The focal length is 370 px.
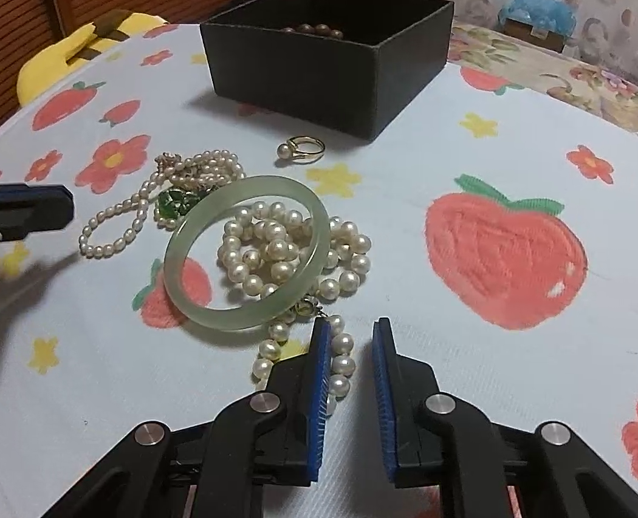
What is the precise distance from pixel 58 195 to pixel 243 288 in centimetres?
9.6

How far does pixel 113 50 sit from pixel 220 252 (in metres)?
0.39

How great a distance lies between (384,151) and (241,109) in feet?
0.34

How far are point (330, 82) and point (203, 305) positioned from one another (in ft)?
0.42

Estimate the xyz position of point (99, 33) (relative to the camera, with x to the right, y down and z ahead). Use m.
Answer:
(-0.439, -0.425, 0.536)

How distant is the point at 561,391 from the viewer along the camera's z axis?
0.363 ft

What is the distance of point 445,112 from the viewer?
215mm

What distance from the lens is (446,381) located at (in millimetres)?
120

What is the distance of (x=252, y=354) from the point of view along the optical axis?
0.430 feet

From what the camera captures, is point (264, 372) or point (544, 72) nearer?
point (264, 372)

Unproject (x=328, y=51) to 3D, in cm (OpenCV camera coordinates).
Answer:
(0.3, -10.3, 16.7)

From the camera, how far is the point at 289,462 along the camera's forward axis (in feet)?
0.22

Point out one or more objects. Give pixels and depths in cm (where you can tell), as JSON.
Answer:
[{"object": "gold ring", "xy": [301, 149]}, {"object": "big pearls", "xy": [287, 249], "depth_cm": 14.0}, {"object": "box", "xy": [324, 55], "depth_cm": 17.0}, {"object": "desk", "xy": [506, 377], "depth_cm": 11.8}]

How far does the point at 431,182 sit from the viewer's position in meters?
0.18

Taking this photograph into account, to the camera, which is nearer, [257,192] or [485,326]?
[485,326]

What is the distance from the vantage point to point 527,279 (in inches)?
5.53

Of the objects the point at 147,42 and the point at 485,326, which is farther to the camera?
the point at 147,42

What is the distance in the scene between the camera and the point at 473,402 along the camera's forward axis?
0.11 meters
